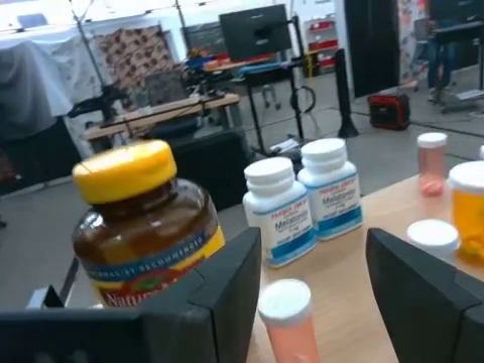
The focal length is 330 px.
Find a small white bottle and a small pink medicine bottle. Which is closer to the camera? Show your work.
Small white bottle: at (328, 175), depth ≈ 28.4 cm
Small pink medicine bottle: at (285, 296), depth ≈ 14.7 cm
Depths: 14.7 < 28.4
Closer: small pink medicine bottle
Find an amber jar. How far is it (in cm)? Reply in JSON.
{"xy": [148, 231], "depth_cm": 15.1}
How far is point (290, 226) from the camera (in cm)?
27.2
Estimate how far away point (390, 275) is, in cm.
8.6
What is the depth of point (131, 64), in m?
4.08
